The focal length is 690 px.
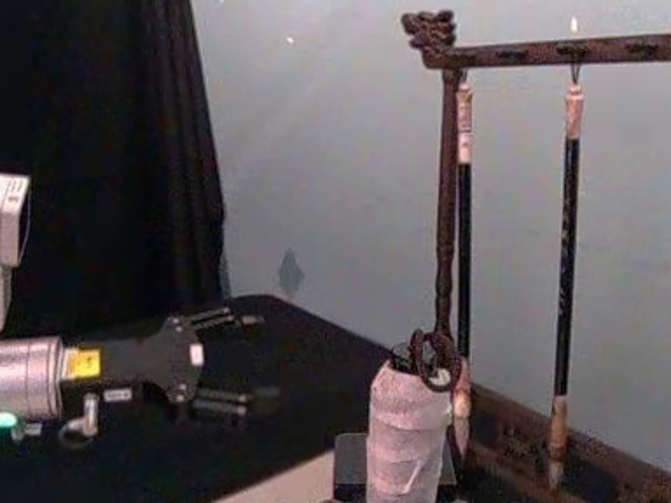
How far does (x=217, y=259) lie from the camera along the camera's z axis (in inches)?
45.98

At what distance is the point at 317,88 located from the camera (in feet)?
2.806

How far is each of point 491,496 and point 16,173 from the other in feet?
2.604

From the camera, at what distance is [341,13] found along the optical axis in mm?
787

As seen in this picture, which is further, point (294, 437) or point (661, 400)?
point (294, 437)

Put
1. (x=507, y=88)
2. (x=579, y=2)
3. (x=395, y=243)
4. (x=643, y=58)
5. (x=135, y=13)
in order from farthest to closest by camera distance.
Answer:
(x=135, y=13), (x=395, y=243), (x=507, y=88), (x=579, y=2), (x=643, y=58)

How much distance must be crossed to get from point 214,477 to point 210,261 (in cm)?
60.5

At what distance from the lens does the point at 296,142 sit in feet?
3.025

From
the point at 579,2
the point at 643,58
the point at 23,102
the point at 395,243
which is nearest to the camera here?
the point at 643,58

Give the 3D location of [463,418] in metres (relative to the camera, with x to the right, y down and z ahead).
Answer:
(0.091, 0.118, 0.485)

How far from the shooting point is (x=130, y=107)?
107.5 cm

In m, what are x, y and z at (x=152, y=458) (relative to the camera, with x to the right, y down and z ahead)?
(-0.163, 0.186, 0.627)

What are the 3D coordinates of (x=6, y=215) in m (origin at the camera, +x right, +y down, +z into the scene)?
(-0.183, -0.020, 0.388)

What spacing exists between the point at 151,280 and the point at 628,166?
2.672 ft

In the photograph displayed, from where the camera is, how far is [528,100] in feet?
1.961

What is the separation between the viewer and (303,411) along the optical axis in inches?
27.37

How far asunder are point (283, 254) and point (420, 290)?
0.962 feet

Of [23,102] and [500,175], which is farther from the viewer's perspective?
[23,102]

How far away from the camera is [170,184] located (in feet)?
3.617

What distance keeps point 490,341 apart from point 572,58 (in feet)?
1.250

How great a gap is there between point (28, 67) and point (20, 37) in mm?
41

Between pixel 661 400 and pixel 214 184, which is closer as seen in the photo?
pixel 661 400

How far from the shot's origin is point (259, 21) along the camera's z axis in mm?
936
